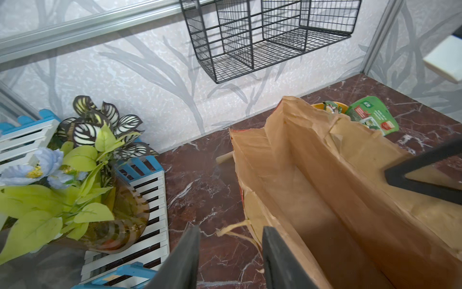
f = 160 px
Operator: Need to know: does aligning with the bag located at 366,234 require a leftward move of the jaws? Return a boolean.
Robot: false
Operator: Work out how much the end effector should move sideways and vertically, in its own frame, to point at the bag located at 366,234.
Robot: Go 20.1 centimetres right and 13.1 centimetres down.
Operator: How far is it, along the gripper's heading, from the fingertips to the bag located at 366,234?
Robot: The bag located at 366,234 is 9.4 centimetres ahead.
